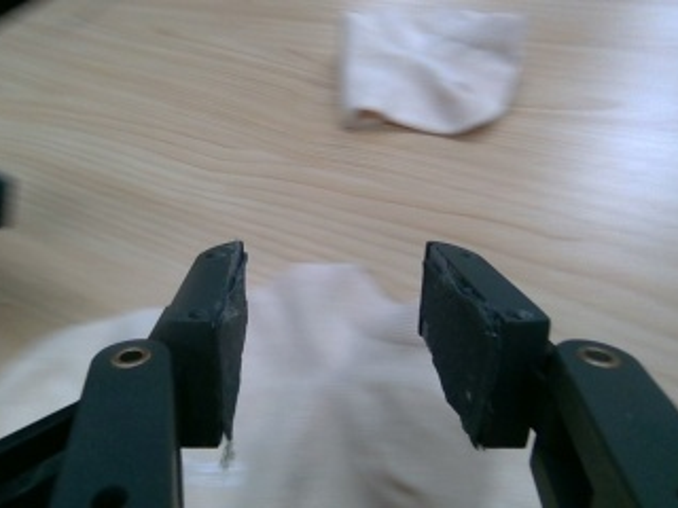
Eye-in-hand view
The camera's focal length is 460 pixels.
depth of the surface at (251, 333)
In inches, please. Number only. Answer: 6.7
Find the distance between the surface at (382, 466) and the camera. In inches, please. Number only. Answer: 5.3
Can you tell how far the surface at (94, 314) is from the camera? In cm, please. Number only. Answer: 18.0
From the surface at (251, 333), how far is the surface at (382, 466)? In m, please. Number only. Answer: 0.065
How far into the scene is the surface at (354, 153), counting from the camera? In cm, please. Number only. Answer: 22.8
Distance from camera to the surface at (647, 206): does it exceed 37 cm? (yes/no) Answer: no
